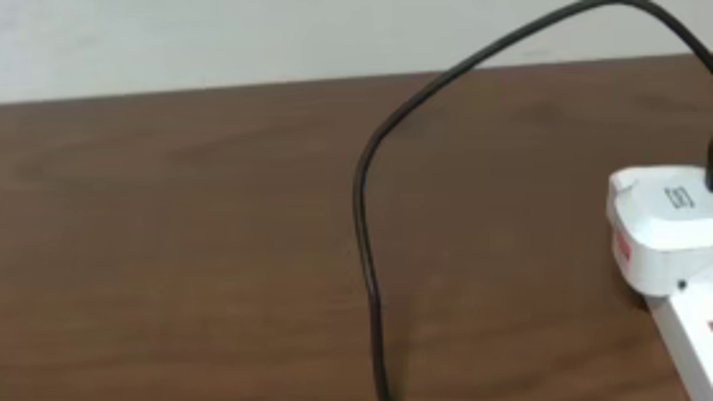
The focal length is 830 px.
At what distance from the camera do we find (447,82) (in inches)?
22.75

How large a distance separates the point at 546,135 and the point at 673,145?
0.256 ft

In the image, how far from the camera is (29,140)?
57.6 centimetres

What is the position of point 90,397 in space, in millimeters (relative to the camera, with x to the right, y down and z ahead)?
(-110, 82, 358)

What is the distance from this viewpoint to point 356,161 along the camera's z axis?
0.508 metres

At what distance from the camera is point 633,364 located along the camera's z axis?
13.16 inches

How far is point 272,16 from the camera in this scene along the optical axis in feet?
1.942

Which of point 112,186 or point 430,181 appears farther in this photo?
point 112,186

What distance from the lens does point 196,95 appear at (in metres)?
0.617

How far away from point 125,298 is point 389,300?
0.426 ft

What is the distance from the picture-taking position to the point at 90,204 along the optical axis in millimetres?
497

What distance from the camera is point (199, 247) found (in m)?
0.445

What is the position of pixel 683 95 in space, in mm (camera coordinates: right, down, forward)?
(224, -72, 541)

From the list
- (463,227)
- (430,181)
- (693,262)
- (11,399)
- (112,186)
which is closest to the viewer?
(693,262)

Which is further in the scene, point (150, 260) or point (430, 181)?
point (430, 181)

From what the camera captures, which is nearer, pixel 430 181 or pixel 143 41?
pixel 430 181

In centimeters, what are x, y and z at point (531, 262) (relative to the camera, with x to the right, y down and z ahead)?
(8.7, 3.1, 40.3)

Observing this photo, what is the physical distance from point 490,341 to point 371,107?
0.820ft

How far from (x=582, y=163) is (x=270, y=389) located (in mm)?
235

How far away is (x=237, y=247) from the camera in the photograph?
44.1 cm

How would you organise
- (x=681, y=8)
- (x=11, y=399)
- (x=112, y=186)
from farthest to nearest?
(x=681, y=8) > (x=112, y=186) > (x=11, y=399)

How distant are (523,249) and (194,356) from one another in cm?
16.7

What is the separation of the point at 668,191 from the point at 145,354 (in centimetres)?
23.9
